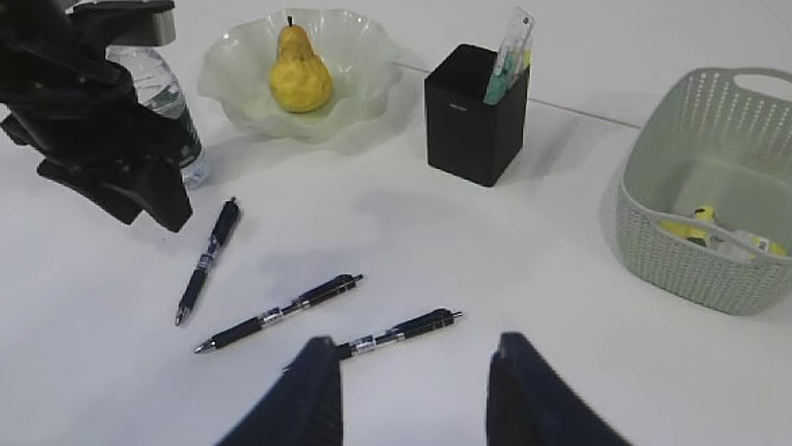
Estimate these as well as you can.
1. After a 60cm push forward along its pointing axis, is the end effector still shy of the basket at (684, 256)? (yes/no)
no
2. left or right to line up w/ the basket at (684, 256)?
right
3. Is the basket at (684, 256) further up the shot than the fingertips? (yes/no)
yes
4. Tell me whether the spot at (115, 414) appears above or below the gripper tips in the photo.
below
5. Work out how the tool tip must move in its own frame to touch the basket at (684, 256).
right: 21.0cm, down: 16.0cm and forward: 33.3cm
